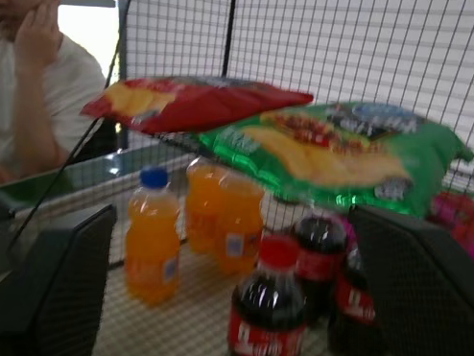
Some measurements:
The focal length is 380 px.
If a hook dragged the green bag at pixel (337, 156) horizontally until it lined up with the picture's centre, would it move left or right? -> left
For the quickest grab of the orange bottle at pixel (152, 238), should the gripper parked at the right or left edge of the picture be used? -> left
